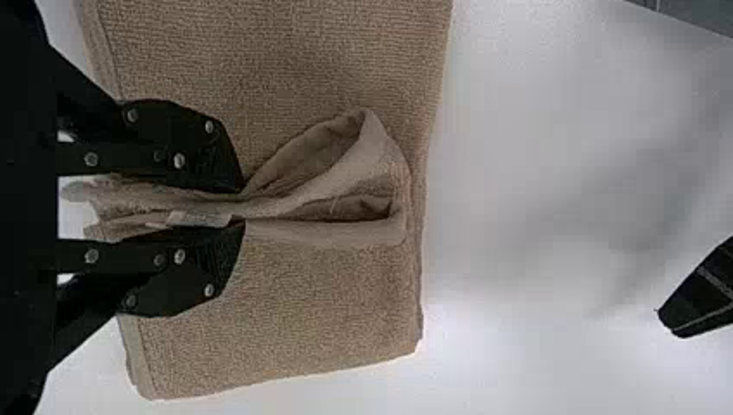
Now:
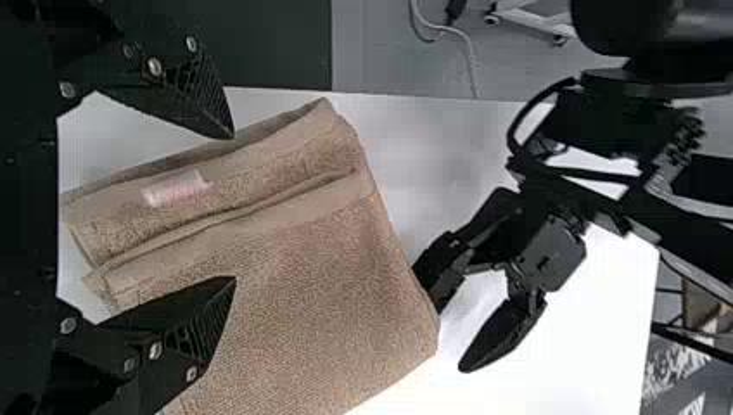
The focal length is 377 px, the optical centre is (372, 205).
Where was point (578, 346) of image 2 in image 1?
[669, 392]
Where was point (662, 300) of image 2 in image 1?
out of view
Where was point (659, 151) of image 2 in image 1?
out of view
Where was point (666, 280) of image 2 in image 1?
out of view
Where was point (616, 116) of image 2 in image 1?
out of view
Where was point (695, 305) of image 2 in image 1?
out of view
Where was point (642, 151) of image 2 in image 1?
out of view
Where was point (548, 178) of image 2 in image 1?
out of view
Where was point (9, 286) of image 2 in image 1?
on the gripper
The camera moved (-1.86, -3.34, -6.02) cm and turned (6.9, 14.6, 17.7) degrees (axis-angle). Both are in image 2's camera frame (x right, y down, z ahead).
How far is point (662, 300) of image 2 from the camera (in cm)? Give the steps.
Same point in image 1: out of view, so can't triangulate
Depth by eye ≈ 246.0 cm
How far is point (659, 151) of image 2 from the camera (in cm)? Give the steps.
Same point in image 1: out of view, so can't triangulate
Depth by eye ≈ 24.1 cm
